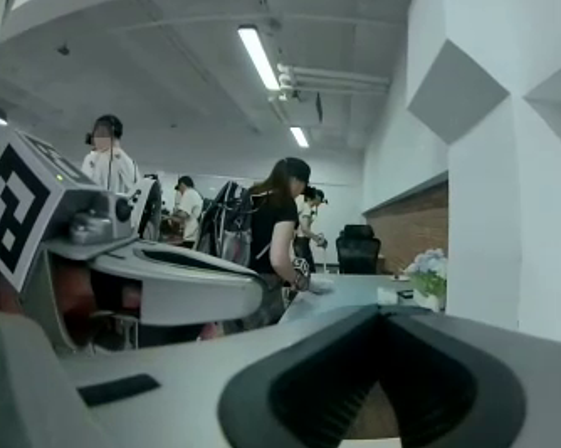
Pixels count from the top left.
> Say which is more distant from the camera: pixel (377, 83) or pixel (267, 135). Reply in plain English.
Pixel (267, 135) is further.
> Camera distance of pixel (419, 292)? Reply in plain English.
Estimated at 3.8 feet.
> Checking: how far is pixel (331, 71) from my camera right now? Reply in plain English.
Approximately 8.0 feet.
> What's the depth of pixel (345, 91) in this frame? Reply in plain English.
About 8.8 feet.
